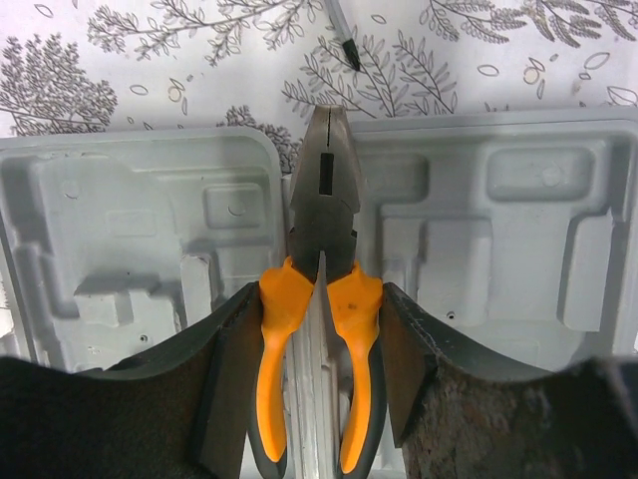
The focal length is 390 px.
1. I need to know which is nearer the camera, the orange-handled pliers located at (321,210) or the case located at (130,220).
The orange-handled pliers.
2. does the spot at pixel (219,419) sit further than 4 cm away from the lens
Yes.
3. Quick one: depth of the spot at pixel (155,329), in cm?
18.4 cm.
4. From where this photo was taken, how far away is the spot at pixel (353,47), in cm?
15.2 cm.
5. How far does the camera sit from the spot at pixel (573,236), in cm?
16.3 cm.
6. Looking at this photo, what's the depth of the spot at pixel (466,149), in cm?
15.9 cm.
